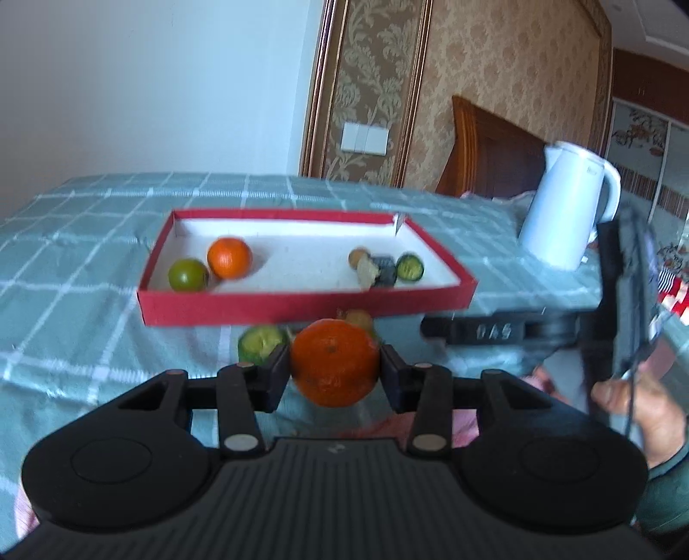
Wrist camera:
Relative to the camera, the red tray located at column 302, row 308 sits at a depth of 248 mm.
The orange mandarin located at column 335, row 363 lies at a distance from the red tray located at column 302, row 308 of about 125 mm.
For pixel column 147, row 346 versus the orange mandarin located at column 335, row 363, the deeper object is pixel column 147, row 346.
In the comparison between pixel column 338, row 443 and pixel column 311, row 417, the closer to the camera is pixel column 338, row 443.
